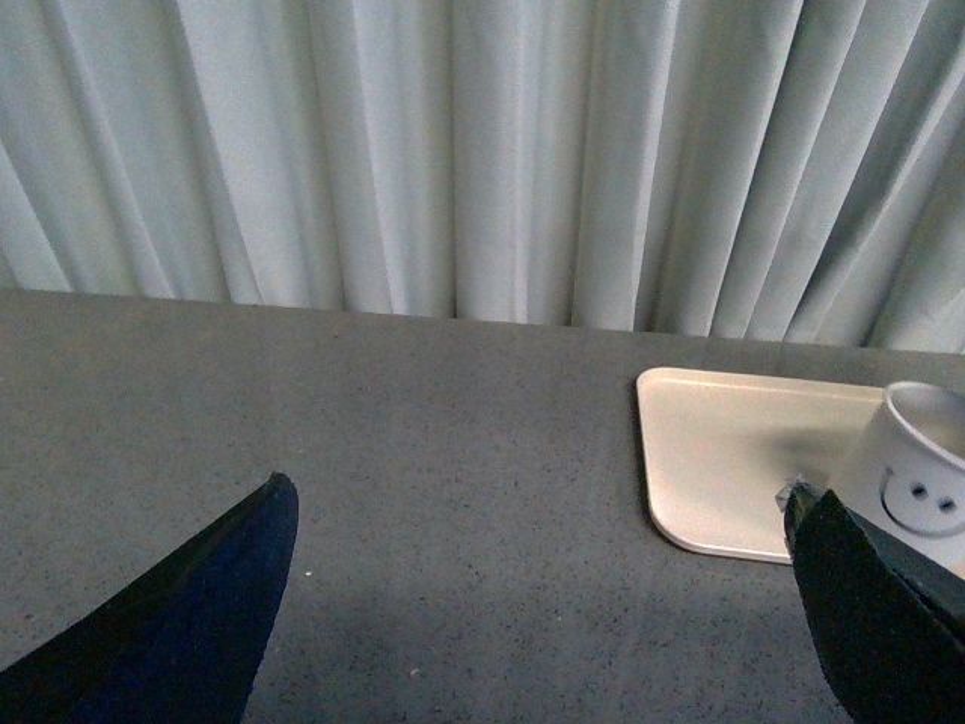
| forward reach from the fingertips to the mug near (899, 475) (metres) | 0.21 |
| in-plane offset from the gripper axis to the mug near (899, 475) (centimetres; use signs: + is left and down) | -25, 18 |
